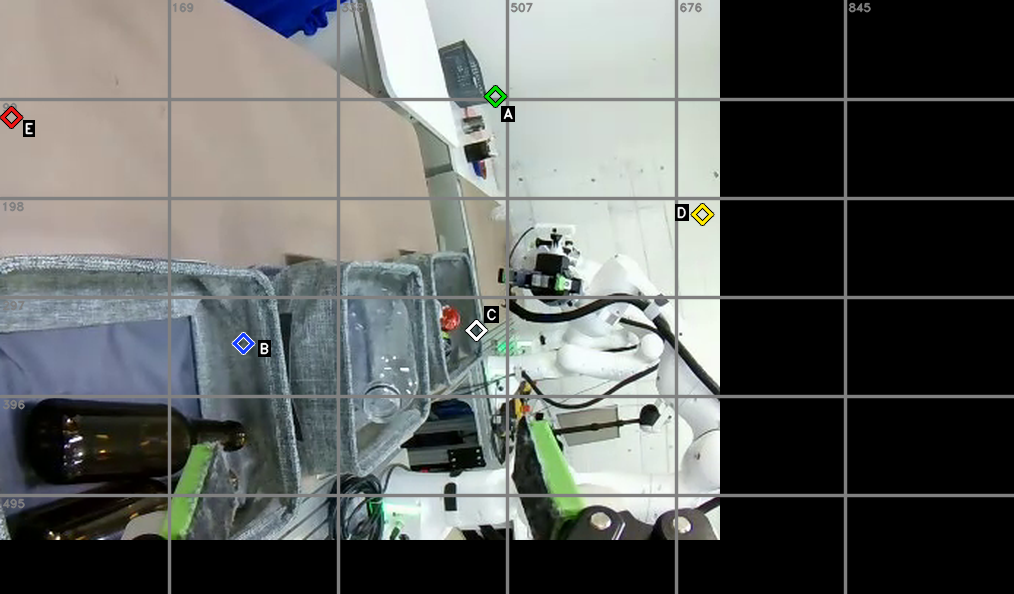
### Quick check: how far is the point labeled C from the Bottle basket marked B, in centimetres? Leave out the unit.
68.7

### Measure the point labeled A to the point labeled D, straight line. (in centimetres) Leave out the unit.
158.2

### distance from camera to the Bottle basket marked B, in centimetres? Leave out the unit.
46.8

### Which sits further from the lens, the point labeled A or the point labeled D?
point labeled A

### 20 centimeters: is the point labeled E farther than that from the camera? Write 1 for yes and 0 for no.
1

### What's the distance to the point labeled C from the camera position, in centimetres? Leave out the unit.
106.0

